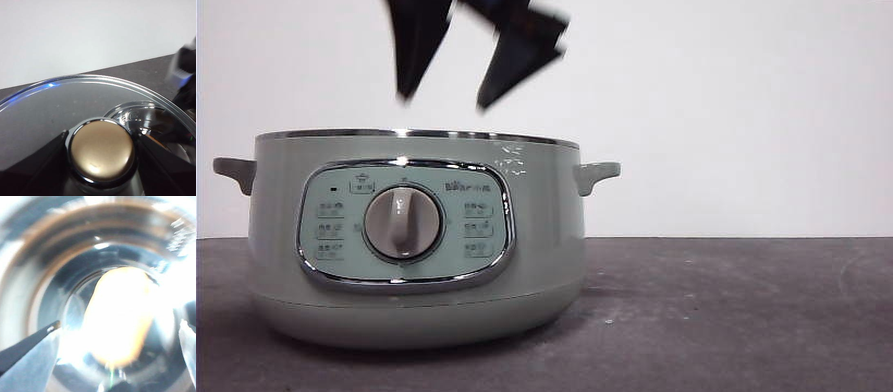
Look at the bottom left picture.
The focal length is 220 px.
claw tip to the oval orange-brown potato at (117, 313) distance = 5.6 cm
